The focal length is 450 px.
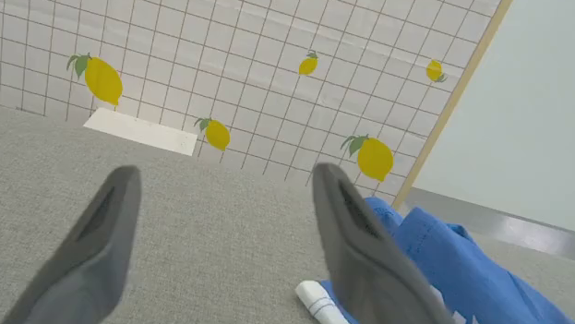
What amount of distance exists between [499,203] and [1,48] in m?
1.265

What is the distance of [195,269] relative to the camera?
28.8cm

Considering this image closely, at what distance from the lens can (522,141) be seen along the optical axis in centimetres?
121.4

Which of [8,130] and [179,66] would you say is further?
[179,66]

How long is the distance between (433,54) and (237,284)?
0.731 m

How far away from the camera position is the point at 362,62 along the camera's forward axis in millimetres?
890

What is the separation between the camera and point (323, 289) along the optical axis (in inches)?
11.88

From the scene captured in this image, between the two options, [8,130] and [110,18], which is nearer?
[8,130]

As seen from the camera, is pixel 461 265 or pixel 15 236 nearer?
pixel 15 236

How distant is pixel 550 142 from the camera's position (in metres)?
1.221

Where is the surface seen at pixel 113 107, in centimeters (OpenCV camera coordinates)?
(-36.4, -11.5, 89.6)

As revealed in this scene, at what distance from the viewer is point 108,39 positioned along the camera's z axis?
32.50 inches

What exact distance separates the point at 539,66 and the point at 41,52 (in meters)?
1.095

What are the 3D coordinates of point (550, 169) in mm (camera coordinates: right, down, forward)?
(654, 16, 1258)

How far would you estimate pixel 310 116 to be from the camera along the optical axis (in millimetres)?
937

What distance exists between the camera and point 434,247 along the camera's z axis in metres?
0.334

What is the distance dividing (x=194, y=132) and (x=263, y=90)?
6.73 inches

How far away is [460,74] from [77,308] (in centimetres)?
93.7

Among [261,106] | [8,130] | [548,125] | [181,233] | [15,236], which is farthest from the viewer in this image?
[548,125]

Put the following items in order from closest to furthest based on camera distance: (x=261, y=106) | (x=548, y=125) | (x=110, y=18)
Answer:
(x=110, y=18) < (x=261, y=106) < (x=548, y=125)

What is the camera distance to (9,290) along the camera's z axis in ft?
0.735

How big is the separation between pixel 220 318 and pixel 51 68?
0.782 metres

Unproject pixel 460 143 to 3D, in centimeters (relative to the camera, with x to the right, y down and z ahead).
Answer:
(41.8, -4.8, 120.4)
